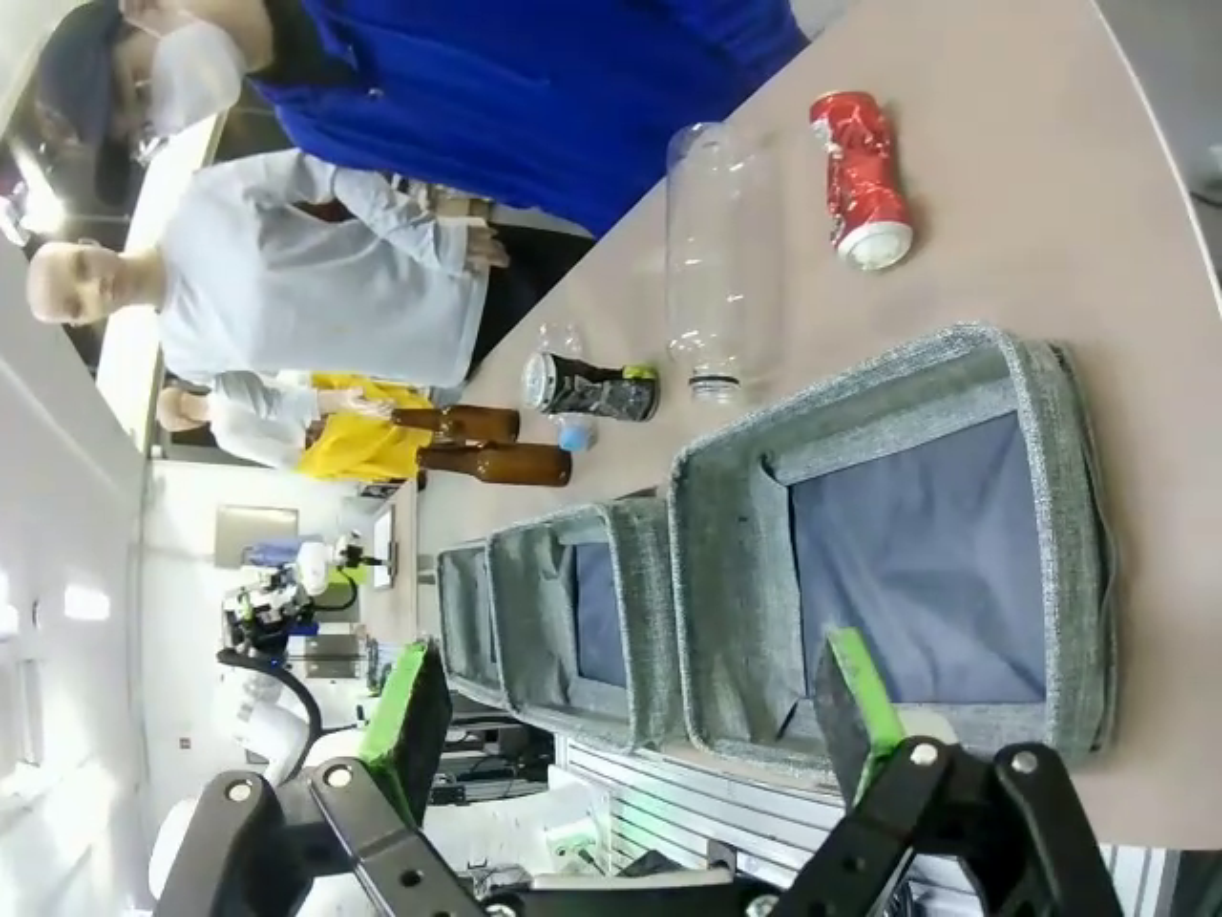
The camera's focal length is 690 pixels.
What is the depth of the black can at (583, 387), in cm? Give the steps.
Real span ≈ 13.4 cm
Edge pixels: (524, 380), (658, 398)
Span in the image = sqrt((658 - 524)^2 + (398 - 380)^2) = 135 px
Depth = focal length * real span / span in the image = 690 * 13.4 / 135 = 68.5 cm
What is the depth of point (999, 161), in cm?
34.4
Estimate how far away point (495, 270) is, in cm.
116.7
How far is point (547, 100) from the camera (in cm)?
69.8
